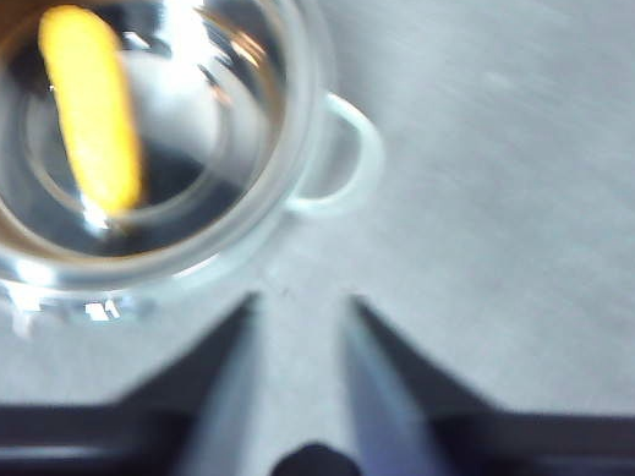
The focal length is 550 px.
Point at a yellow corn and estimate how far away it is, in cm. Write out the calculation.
Position in the image: (80, 45)
Edges: (60, 117), (128, 99)
Size in pixels = sqrt((128 - 60)^2 + (117 - 99)^2) = 70 px
Actual size: about 3.9 cm
Distance from the camera = focal length * actual size / size in pixels = 550 * 3.9 / 70 = 30.6 cm
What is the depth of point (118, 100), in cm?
32.6
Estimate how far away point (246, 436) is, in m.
0.066
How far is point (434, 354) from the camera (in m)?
0.427
